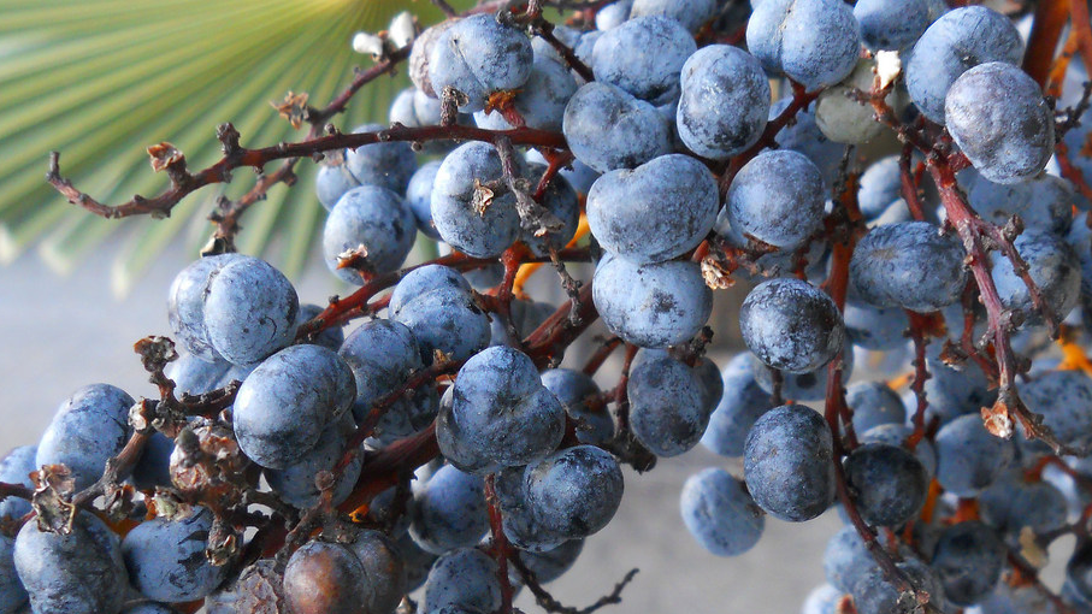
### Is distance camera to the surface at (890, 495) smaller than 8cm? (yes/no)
no

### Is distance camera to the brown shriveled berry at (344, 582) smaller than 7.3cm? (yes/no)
no

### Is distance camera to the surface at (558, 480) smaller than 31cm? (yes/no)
yes

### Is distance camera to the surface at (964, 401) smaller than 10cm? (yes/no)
no

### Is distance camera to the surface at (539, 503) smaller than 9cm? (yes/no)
no

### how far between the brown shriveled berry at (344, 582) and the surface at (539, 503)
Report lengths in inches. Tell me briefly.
The 3D distance between the brown shriveled berry at (344, 582) and the surface at (539, 503) comes to 0.9in.

